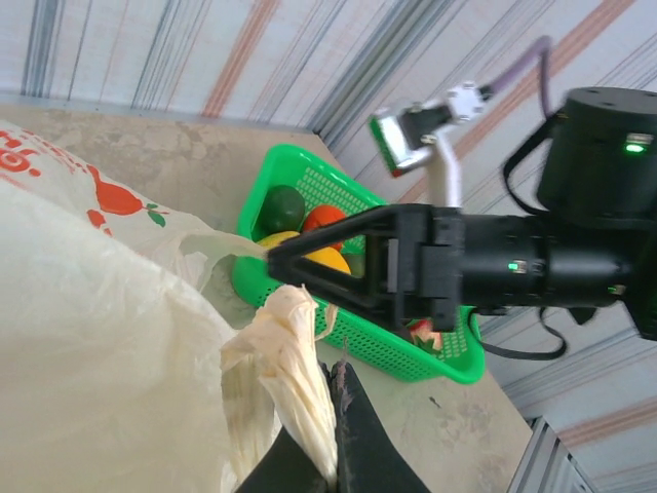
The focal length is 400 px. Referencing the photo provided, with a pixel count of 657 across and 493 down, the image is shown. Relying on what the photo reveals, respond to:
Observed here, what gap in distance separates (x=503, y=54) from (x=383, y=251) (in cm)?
64.1

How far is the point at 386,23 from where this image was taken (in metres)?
0.76

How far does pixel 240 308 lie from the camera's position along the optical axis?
472 mm

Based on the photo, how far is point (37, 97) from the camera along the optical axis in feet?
1.66

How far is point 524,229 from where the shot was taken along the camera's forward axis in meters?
0.23

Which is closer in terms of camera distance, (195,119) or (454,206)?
(454,206)

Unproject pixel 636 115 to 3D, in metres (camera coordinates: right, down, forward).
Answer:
(0.141, -0.058, 0.179)

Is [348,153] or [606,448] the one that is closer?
[606,448]

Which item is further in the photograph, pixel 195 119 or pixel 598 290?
pixel 195 119

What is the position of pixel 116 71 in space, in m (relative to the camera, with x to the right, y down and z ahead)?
(-0.285, -0.236, 0.543)

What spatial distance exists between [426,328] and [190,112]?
51.7 cm

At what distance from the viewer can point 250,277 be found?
44.7 centimetres

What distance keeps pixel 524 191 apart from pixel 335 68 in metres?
0.43

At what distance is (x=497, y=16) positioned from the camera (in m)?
0.68

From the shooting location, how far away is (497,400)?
0.67 m

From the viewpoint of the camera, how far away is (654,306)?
20.8cm

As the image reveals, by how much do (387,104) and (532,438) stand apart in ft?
2.21

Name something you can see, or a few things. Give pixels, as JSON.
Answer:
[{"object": "rigid green basket", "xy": [411, 339]}]
